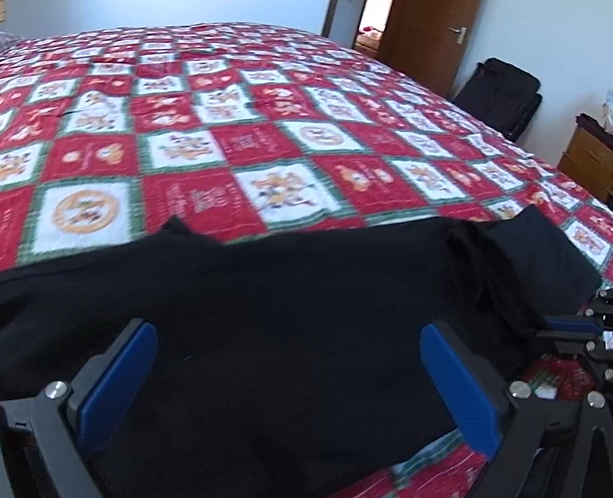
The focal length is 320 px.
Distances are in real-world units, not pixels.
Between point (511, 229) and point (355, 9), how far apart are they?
459.7 cm

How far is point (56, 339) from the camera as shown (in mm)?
113

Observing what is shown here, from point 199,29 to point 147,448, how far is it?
4.381ft

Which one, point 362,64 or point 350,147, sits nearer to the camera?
point 350,147

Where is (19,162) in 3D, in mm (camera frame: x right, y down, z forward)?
(-277, -80, 206)

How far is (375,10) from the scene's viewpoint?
3.588 meters

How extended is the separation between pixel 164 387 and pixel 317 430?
0.076 metres

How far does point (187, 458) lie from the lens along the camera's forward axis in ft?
0.368

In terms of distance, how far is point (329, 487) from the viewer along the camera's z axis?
124mm

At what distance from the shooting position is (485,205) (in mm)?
354

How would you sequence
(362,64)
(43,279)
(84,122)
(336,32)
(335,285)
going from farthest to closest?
(336,32) → (362,64) → (84,122) → (335,285) → (43,279)

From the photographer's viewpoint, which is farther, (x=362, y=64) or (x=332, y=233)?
(x=362, y=64)

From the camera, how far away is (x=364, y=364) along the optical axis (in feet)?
0.547

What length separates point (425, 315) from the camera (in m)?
0.198

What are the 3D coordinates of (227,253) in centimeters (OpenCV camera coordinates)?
(-4.4, 0.3, 17.3)

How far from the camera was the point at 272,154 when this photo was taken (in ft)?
1.044

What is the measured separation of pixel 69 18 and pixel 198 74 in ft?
6.234

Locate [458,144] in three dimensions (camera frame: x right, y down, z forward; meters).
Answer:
(0.284, -0.187, 0.518)

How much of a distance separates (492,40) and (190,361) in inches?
109.24

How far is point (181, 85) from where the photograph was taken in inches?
17.27

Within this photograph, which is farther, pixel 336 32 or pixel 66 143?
pixel 336 32

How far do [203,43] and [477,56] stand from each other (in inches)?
89.21

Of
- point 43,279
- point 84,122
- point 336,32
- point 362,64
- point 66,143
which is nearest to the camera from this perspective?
point 43,279
